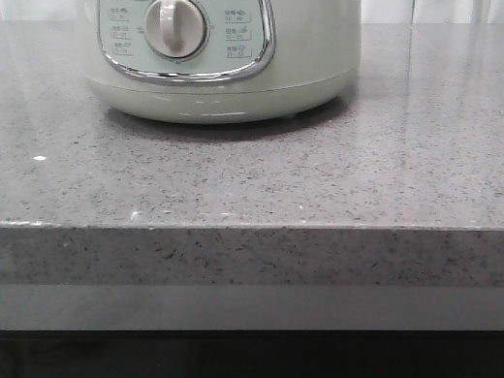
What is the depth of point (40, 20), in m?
0.844
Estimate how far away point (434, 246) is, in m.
0.255
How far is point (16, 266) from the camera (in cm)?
26.2
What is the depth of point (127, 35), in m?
0.318
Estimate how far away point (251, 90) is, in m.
0.335
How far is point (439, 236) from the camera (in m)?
0.252
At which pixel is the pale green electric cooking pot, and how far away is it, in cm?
(170, 34), 29.6 cm
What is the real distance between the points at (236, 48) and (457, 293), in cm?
21.0
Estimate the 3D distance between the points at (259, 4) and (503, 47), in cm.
65.7
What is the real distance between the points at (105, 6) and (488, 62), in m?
0.708
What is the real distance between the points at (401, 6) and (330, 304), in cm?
64.6
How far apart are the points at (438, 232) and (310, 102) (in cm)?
15.7
